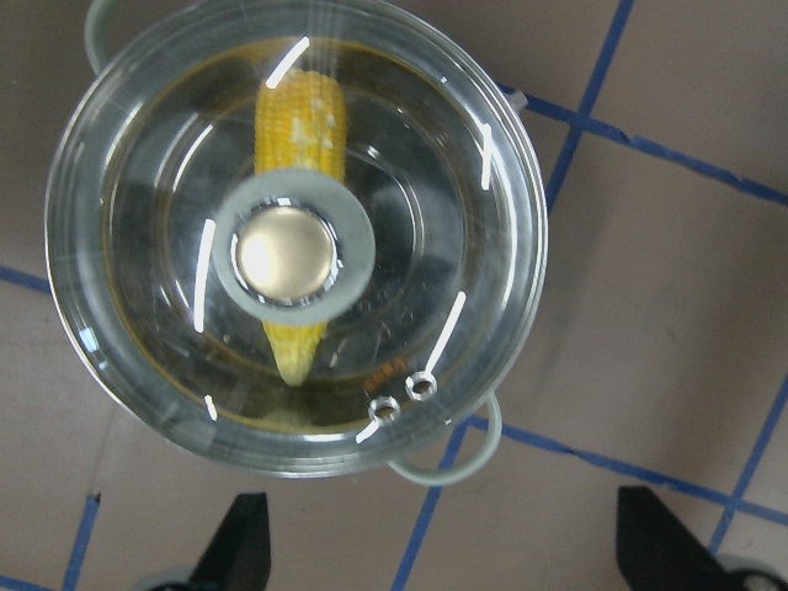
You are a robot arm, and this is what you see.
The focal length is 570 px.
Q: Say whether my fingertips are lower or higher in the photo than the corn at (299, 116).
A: lower
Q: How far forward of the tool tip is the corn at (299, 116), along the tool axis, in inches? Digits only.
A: 6.0
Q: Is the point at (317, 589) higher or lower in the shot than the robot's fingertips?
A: lower
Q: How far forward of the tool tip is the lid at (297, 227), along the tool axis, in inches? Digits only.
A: 2.6
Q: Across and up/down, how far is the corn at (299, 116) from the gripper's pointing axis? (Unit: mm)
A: left 64, up 137
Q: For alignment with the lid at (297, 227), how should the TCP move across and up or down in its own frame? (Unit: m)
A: left 0.050, up 0.078
